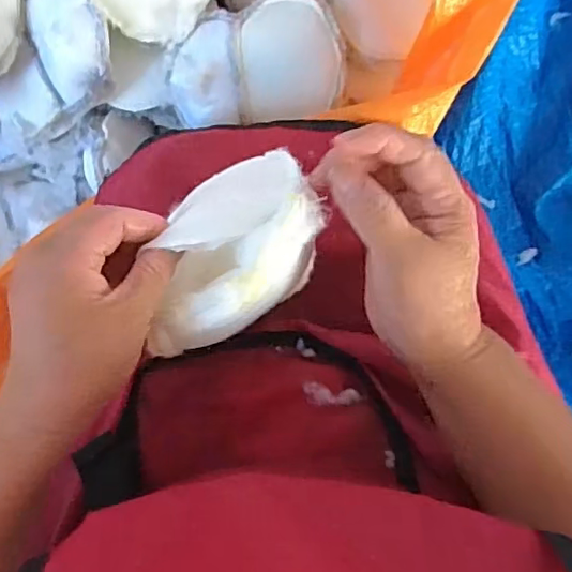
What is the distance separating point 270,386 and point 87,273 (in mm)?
191

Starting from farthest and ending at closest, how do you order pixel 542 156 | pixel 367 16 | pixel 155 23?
pixel 542 156 → pixel 367 16 → pixel 155 23

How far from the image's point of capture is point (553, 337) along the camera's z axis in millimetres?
845

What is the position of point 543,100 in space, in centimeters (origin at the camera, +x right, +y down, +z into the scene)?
(31.8, -23.7, 85.6)

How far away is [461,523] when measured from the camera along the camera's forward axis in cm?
29.5

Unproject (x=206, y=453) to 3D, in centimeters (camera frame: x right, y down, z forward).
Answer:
(-5.6, 11.4, 41.9)

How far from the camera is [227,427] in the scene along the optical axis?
427 millimetres

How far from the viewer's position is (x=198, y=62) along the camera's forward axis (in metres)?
0.612

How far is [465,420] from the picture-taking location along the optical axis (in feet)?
1.228

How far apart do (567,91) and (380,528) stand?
0.733 metres

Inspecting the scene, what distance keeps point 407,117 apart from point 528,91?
0.336 meters

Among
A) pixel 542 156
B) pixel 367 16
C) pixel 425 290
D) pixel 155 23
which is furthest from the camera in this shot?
pixel 542 156

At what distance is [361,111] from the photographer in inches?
23.77

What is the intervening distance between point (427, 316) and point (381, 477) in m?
0.134

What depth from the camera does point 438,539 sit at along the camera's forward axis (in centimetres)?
27.8

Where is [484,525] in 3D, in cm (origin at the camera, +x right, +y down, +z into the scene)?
(8.6, 10.7, 29.8)

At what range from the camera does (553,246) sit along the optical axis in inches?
33.82

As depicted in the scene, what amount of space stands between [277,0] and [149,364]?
394 millimetres

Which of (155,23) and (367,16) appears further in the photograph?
(367,16)

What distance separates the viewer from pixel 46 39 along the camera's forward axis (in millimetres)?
573

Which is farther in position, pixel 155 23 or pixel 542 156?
pixel 542 156

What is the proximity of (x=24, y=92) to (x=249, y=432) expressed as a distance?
43.4 centimetres
